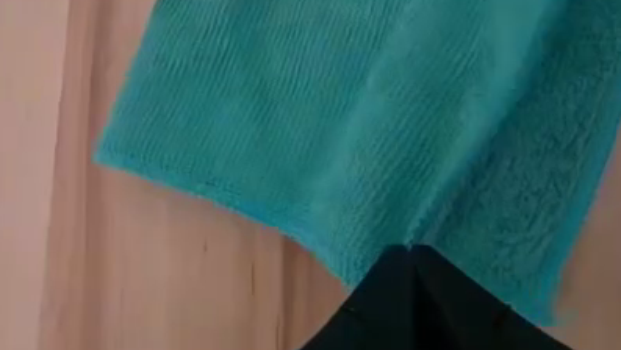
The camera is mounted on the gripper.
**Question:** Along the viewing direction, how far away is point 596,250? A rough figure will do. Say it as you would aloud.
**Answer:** five inches

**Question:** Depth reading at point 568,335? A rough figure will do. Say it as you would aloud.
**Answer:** five inches

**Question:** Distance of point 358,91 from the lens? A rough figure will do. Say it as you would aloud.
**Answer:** six inches

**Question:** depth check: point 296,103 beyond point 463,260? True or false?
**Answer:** true

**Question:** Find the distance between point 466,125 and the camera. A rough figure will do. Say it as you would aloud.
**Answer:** five inches

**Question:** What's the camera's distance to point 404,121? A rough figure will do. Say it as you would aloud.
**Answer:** six inches

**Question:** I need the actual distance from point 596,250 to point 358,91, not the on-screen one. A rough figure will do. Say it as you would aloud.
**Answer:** three inches

